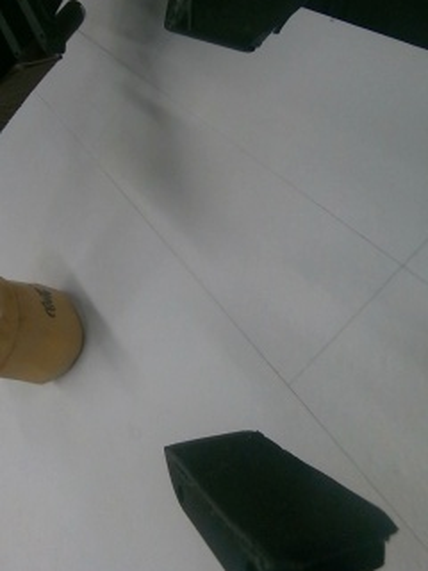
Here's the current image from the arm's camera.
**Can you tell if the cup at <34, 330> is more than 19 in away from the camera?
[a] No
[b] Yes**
[a]

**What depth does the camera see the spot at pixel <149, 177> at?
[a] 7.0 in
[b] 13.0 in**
[b]

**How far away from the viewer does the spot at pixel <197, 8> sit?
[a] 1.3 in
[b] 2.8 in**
[b]

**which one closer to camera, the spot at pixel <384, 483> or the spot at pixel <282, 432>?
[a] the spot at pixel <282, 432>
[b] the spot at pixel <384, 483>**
[b]

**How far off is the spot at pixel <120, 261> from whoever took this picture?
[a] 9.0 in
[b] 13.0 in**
[b]

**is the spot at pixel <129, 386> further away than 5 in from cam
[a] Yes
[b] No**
[a]

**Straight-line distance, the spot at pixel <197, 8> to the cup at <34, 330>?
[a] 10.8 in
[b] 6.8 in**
[a]

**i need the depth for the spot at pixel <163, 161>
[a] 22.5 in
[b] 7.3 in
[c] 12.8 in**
[c]

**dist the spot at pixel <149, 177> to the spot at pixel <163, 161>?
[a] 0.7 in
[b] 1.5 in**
[a]

